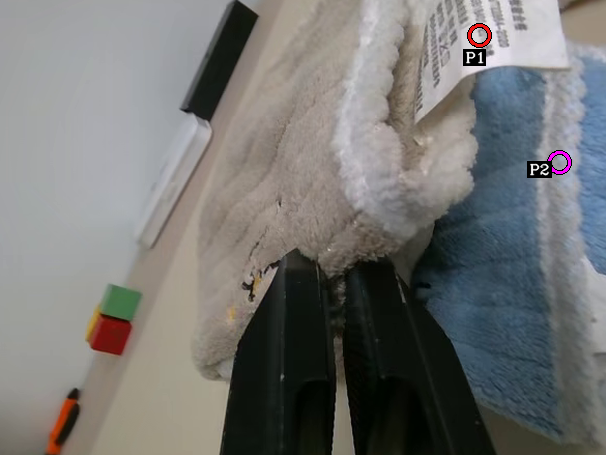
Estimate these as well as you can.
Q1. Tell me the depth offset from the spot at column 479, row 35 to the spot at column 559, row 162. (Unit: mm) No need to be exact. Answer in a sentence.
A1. The range offset of the spot at column 559, row 162 beyond the spot at column 479, row 35 is 24 mm.

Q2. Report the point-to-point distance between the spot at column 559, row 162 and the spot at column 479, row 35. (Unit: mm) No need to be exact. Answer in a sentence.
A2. The real-world distance between the spot at column 559, row 162 and the spot at column 479, row 35 is approximately 42 mm.

